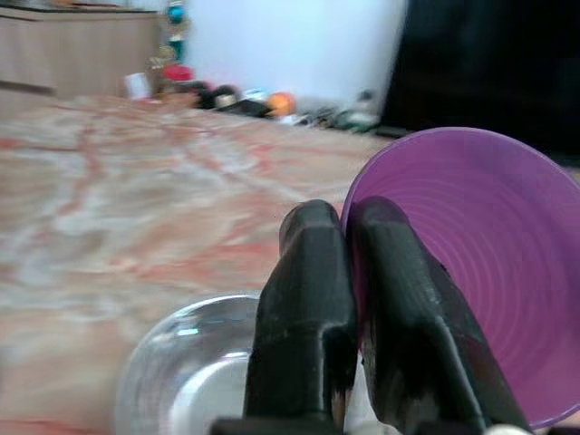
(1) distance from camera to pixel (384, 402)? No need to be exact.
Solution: about 7 cm
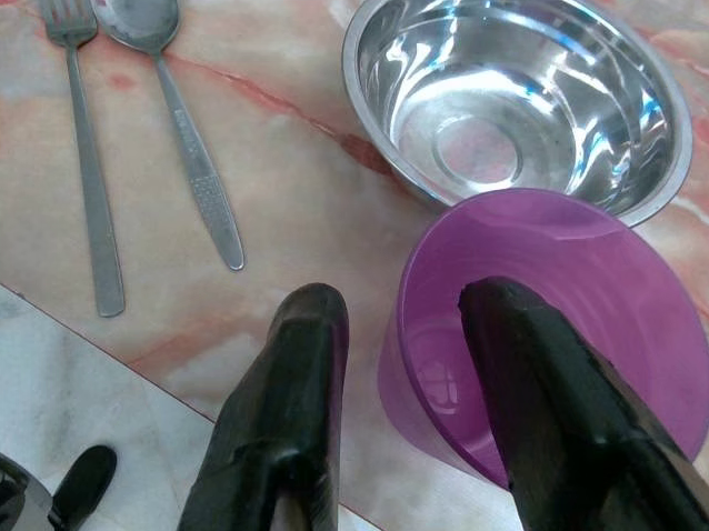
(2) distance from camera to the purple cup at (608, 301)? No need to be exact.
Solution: about 14 cm
